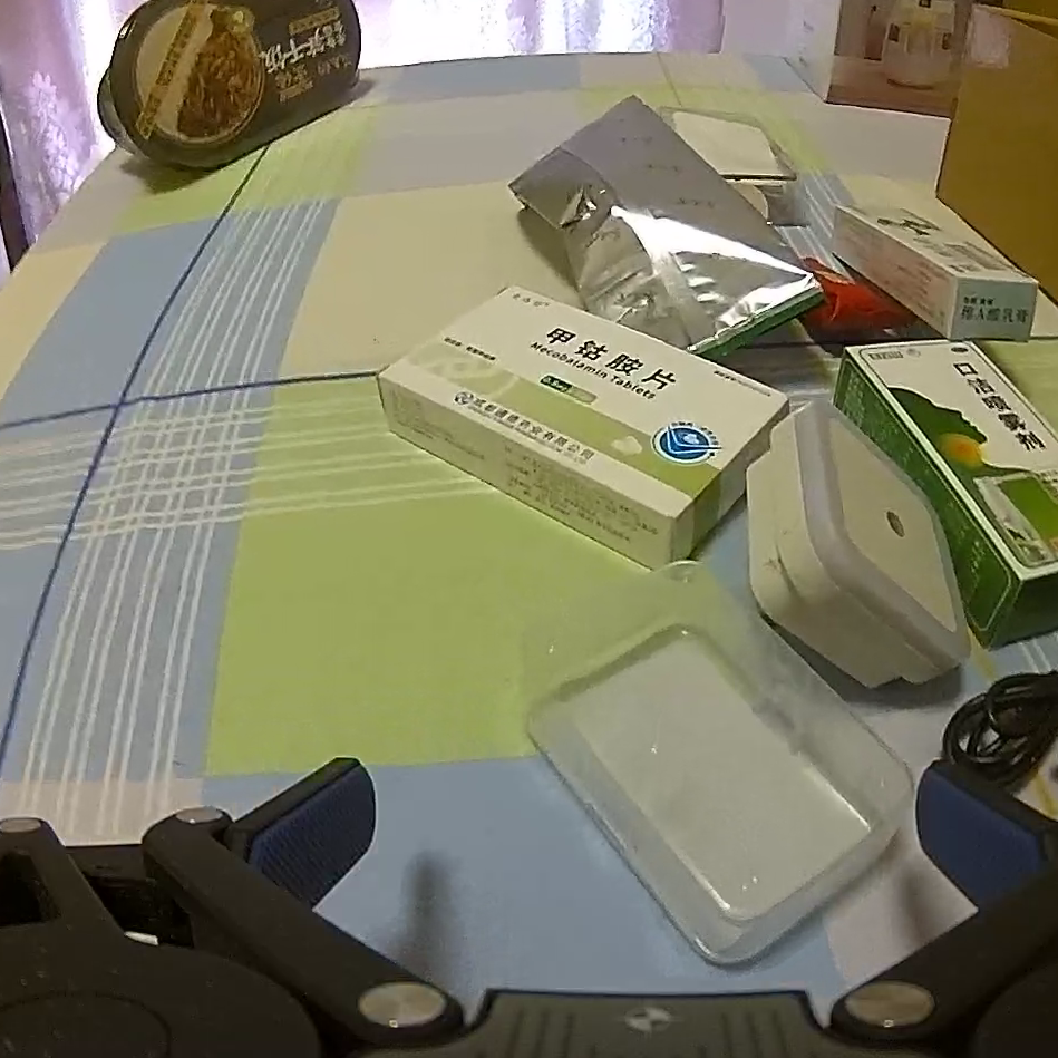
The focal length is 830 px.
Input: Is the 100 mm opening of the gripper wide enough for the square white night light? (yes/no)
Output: yes
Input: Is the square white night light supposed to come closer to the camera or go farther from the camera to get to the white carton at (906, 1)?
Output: farther
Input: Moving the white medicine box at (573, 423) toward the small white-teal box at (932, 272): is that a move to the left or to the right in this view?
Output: right
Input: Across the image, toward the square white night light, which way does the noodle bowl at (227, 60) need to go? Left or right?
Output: right
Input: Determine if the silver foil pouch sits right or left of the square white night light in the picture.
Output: left
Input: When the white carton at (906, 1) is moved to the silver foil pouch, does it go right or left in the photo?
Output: left
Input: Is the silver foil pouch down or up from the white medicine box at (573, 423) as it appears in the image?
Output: up
